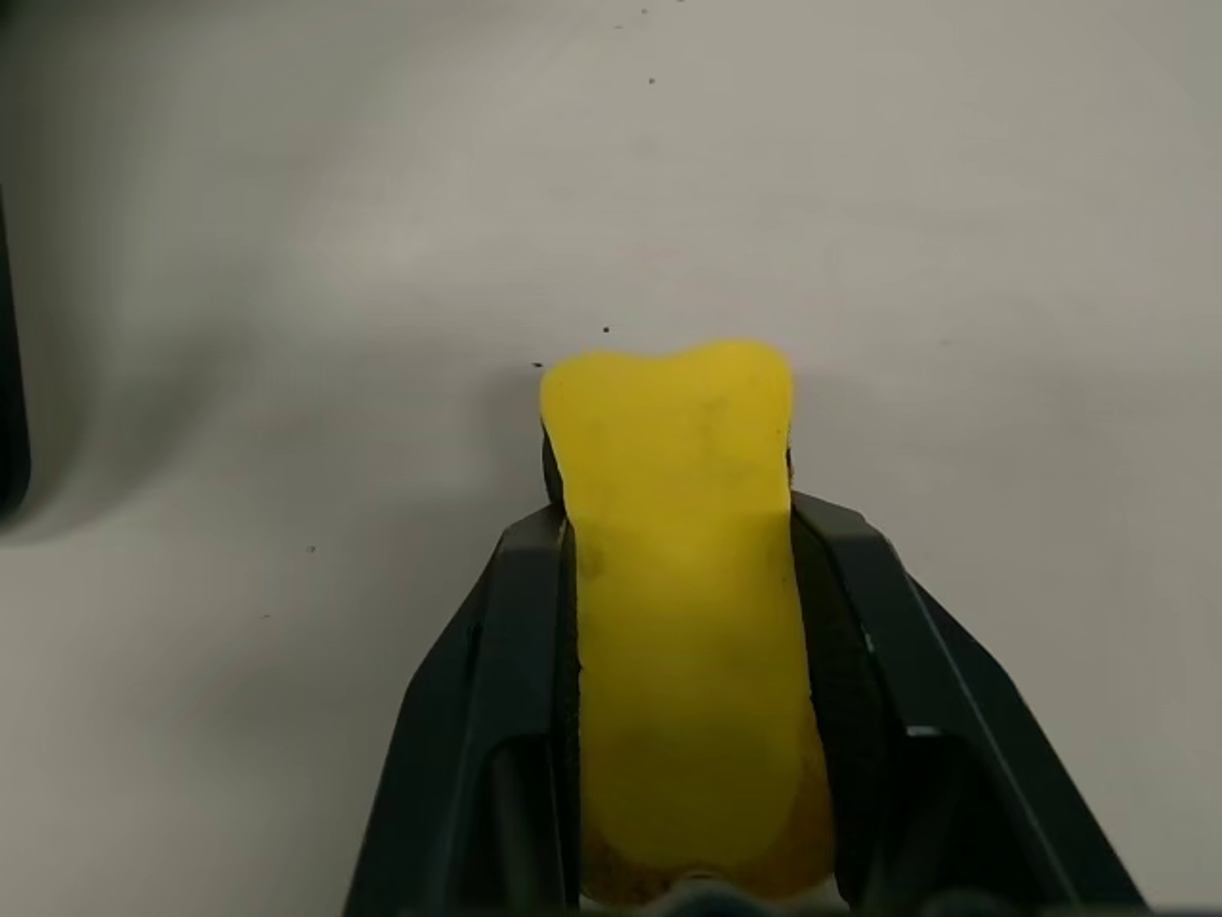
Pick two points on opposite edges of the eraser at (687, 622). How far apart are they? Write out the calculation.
Real size ≈ 6.2 cm
Opposite edges: (664, 355), (710, 875)
Size in pixels = √((710 - 664)² + (875 - 355)²) = 522 px
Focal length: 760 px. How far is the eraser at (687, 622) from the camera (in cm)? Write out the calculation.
Depth = focal length · real size / size in pixels = 760 · 6.2 / 522 = 9.0 cm
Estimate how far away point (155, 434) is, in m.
0.112
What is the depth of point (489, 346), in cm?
12.3
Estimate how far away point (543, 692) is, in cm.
6.3
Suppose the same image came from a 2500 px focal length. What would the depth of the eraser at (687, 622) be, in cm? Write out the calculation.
Depth = focal length · real size / size in pixels = 2500 · 6.2 / 522 = 29.7 cm
